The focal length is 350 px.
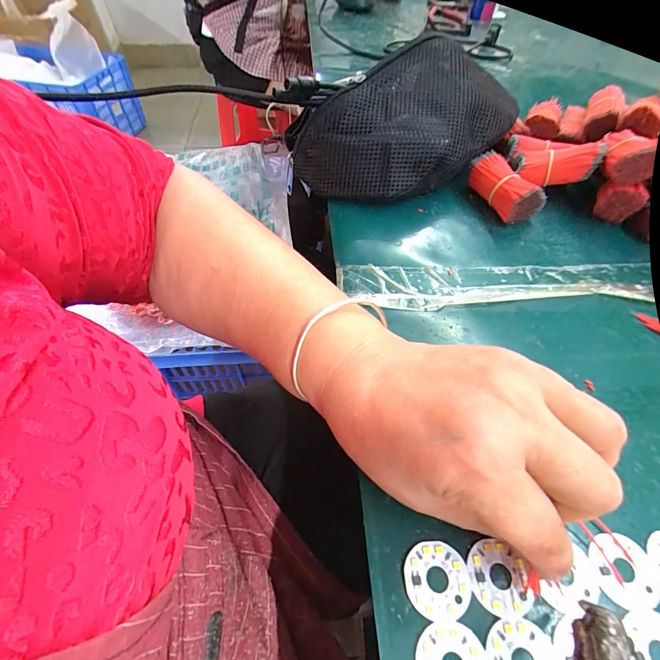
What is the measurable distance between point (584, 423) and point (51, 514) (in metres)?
0.20

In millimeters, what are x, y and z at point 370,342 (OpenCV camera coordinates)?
(22, 7, 187)

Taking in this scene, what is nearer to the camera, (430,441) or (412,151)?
(430,441)

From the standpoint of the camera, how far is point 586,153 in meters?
0.32

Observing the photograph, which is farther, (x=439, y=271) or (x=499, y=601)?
(x=439, y=271)

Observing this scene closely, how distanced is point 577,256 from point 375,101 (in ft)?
0.74

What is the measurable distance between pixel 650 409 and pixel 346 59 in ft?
2.08

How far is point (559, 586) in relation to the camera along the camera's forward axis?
0.539 feet

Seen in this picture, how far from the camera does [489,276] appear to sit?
0.940ft

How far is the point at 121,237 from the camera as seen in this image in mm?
206

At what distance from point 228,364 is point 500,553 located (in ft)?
1.60

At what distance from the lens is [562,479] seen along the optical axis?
13.0cm

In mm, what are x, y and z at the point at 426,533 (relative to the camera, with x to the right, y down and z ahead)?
(49, 104, 177)

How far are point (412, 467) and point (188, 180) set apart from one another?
230 mm

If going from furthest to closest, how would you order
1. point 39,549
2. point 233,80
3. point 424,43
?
1. point 233,80
2. point 424,43
3. point 39,549

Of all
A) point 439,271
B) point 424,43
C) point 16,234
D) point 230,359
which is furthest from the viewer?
point 230,359

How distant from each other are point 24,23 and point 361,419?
2.80m

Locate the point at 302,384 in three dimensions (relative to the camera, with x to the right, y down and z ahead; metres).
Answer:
(-0.016, 0.030, 0.194)

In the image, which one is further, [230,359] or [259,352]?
[230,359]

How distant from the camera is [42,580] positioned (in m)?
0.10

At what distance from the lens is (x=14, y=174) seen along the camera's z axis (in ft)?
0.49

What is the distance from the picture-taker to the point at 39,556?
0.345ft

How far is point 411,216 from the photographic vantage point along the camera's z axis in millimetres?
328
